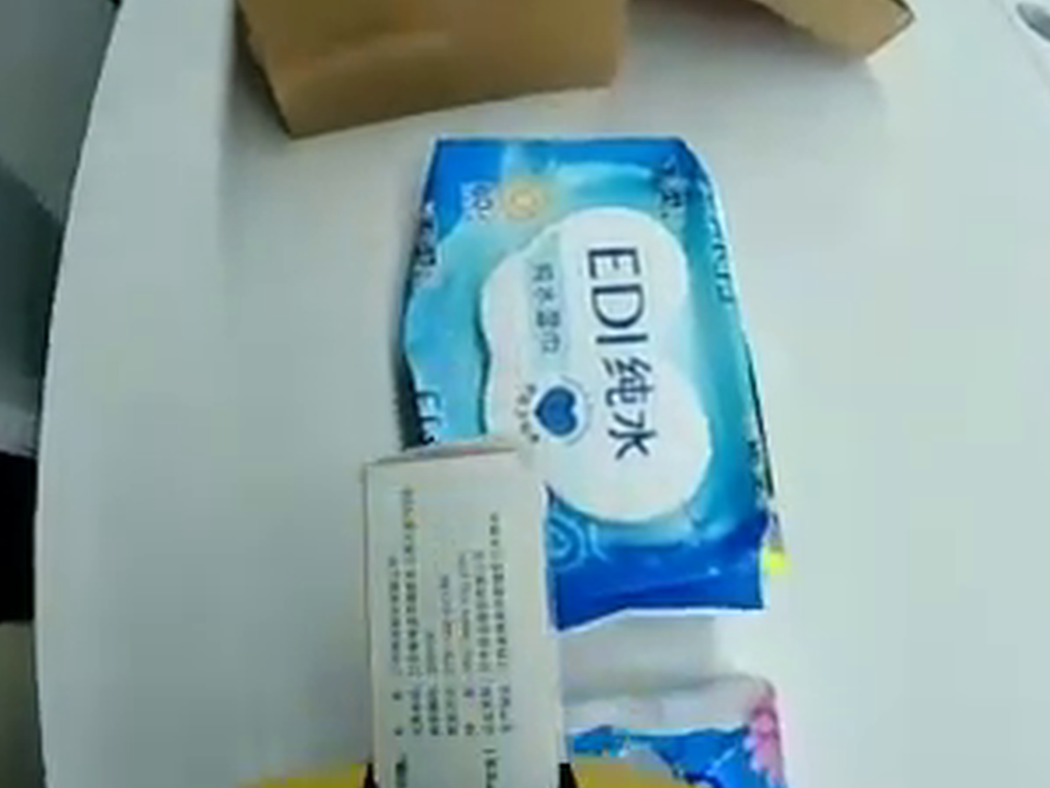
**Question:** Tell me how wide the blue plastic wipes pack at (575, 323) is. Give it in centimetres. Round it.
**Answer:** ~11 cm

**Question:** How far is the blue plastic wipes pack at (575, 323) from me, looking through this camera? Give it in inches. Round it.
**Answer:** ~10 in

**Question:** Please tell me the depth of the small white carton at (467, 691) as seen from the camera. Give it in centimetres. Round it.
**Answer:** ~11 cm

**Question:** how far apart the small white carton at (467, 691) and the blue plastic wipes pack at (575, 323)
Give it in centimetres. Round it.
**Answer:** ~16 cm

